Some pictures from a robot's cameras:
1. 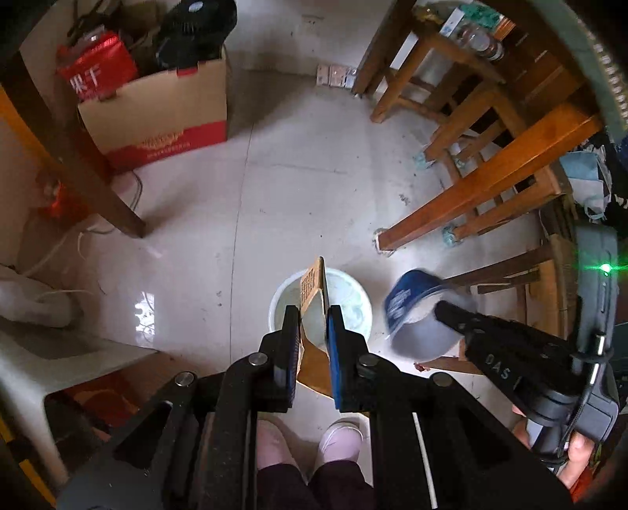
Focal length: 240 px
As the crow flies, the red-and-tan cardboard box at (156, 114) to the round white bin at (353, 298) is 607 mm.
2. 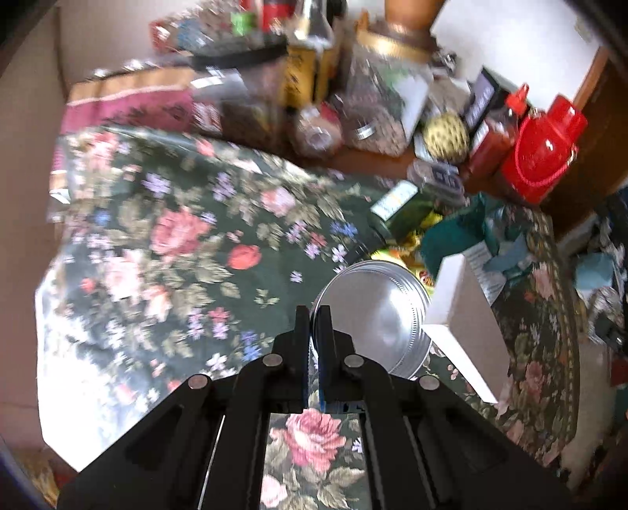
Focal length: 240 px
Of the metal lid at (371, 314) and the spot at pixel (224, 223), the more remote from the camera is the spot at pixel (224, 223).
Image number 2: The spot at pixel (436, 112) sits 299 mm from the camera.
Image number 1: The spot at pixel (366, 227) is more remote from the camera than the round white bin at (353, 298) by 222 mm.
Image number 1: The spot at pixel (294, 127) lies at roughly 706 mm from the camera.
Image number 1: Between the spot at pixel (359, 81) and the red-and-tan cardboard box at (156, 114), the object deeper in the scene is the spot at pixel (359, 81).
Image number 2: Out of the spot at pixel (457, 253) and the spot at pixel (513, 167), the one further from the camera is the spot at pixel (513, 167).
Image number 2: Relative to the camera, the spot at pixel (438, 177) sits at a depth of 252 mm.
